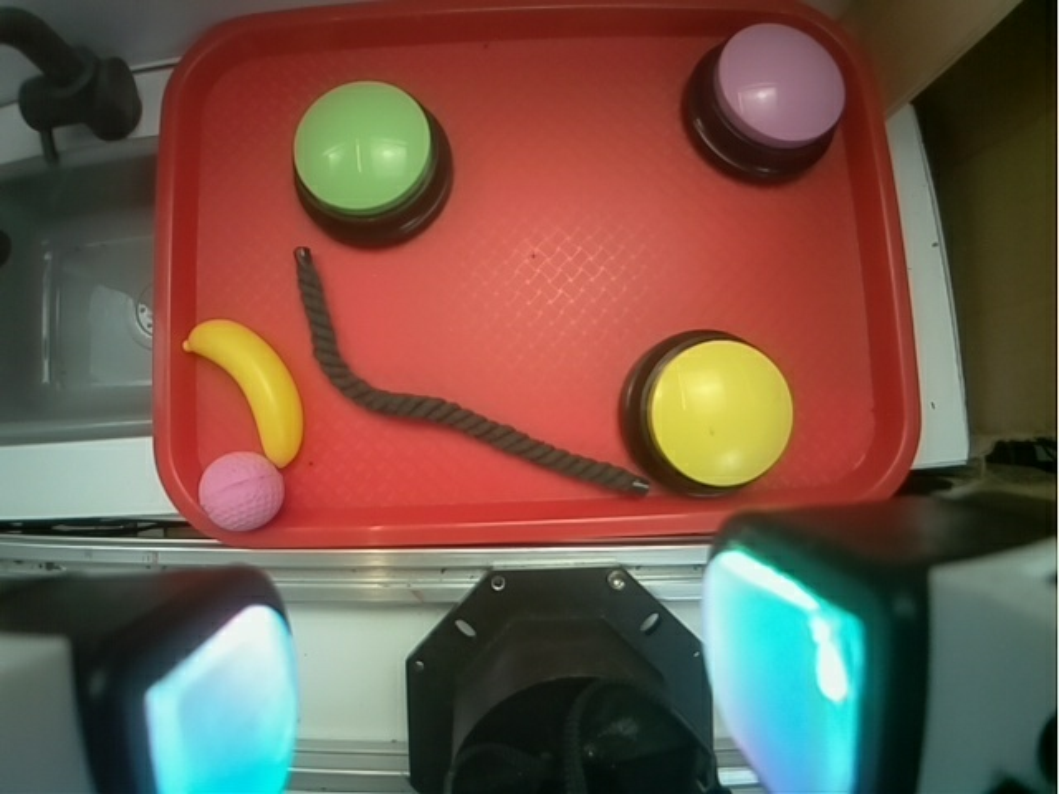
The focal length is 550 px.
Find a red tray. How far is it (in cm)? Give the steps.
Location: (586, 240)
Endpoints: (156, 279), (902, 262)
Apparent span = sqrt((902 - 156)**2 + (279 - 262)**2) = 746 px
Real span ~ 40.8 cm
Depth = focal length * real span / apparent span = 550 * 40.8 / 746 = 30.1 cm
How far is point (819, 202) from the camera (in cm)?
30.2
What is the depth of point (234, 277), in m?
0.29
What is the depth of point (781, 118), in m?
0.28
